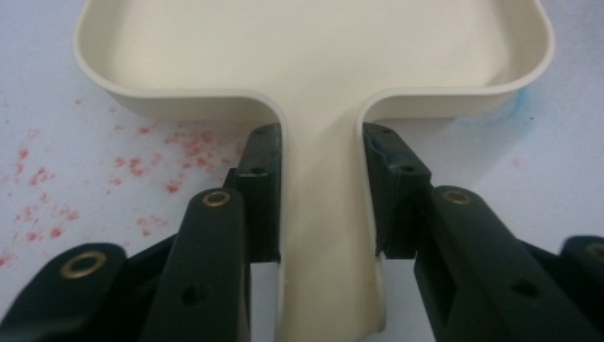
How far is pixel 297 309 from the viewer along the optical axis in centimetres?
9.7

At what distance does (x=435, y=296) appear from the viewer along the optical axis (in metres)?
0.066

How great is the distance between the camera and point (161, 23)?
0.128m

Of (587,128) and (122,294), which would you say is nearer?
(122,294)

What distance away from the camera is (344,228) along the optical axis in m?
0.103

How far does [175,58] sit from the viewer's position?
0.403ft

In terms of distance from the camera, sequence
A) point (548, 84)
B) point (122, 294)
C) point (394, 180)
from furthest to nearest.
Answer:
point (548, 84), point (394, 180), point (122, 294)

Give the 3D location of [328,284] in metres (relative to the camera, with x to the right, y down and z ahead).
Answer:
(0.008, 0.036, 0.100)

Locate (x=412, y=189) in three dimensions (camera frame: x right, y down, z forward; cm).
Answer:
(2.5, 0.4, 7.1)

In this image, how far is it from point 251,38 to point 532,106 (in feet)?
0.420

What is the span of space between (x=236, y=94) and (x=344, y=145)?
3.9cm

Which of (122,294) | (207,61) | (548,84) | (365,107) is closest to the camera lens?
(122,294)

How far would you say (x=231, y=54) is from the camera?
0.403ft

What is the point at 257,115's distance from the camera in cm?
10.7

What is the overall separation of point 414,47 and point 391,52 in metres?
0.010

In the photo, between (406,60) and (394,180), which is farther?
(406,60)

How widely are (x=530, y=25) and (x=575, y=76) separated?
56mm

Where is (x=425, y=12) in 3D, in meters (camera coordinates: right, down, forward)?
(0.052, -0.067, 0.132)

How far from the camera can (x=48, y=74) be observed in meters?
0.152

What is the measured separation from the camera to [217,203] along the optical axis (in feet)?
0.217

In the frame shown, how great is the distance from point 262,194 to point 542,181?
129 millimetres

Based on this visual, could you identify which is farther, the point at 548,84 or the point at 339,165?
the point at 548,84

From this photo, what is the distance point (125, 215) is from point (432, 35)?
0.150 metres
